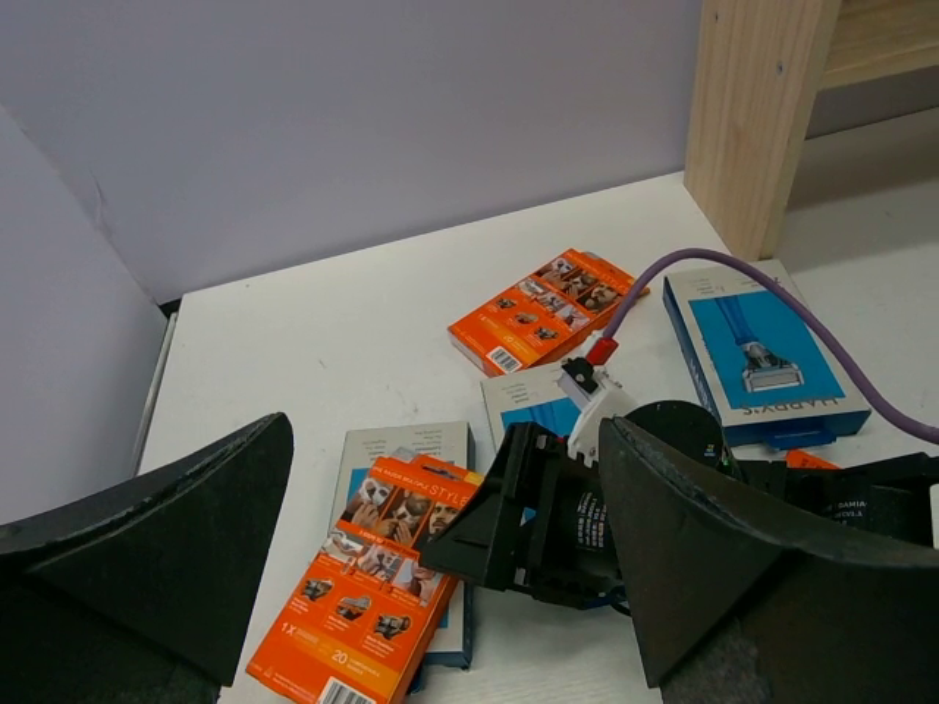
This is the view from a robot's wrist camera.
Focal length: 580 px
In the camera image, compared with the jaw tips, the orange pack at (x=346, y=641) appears lower.
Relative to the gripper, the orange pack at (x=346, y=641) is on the left.
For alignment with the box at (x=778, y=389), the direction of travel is right.
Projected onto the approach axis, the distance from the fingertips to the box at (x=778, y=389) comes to 20.1 centimeters.
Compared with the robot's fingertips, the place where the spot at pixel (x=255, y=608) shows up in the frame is lower.
